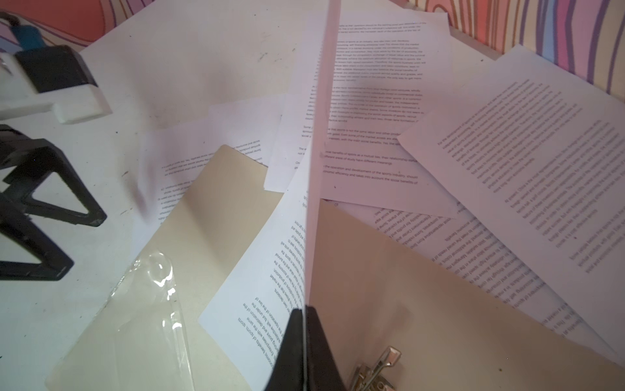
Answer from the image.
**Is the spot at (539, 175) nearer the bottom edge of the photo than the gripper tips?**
no

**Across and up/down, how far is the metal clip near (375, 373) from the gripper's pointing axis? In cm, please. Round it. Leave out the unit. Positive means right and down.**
(7, 13)

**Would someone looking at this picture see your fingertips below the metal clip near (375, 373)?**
no

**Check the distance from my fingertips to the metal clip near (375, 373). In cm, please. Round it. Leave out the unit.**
15

